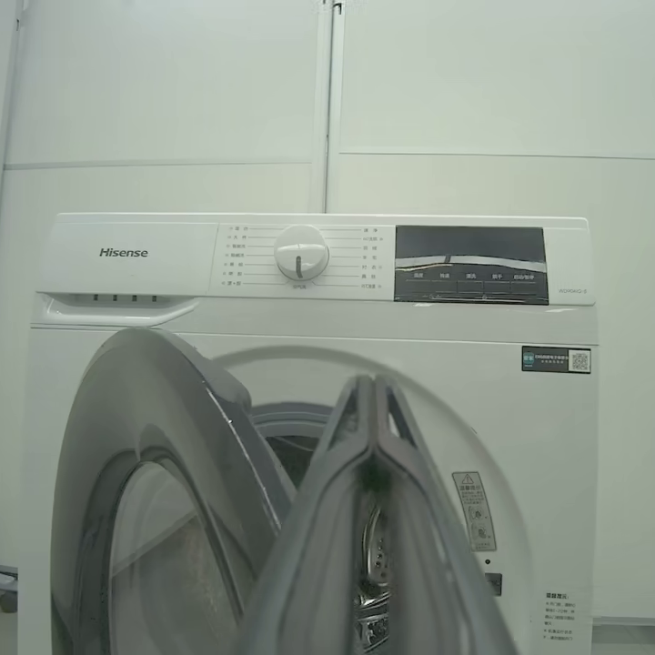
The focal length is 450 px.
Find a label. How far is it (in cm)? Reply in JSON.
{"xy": [467, 480], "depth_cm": 43.7}
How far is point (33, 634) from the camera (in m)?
0.410
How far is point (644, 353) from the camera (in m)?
1.021
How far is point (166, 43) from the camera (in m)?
1.053
